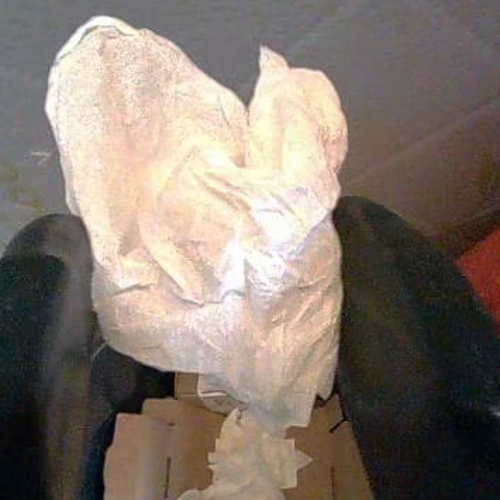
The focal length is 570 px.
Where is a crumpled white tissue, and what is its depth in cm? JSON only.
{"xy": [204, 240], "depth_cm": 8.4}
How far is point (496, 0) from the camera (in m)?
0.18
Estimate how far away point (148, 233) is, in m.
0.09
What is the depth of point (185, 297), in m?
0.08
